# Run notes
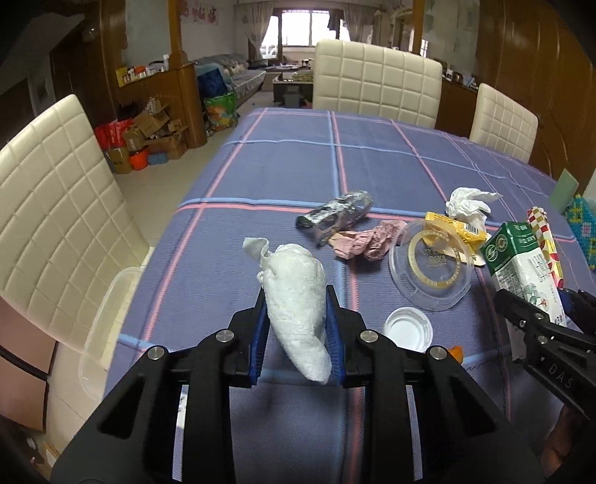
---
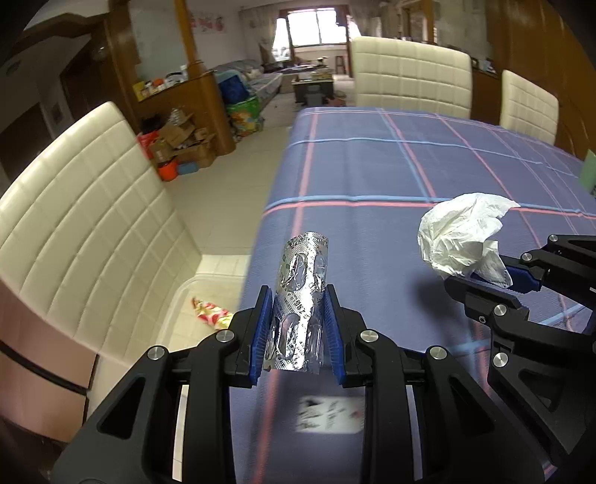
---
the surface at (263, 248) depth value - 222 mm.
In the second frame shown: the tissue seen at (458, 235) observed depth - 111 mm.
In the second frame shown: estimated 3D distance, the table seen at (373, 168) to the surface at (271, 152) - 1886 mm.
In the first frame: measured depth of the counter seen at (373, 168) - 306 mm.
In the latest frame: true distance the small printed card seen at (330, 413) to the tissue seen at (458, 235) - 137 mm.
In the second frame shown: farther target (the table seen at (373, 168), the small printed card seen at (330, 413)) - The table.
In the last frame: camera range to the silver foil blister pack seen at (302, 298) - 106 mm.
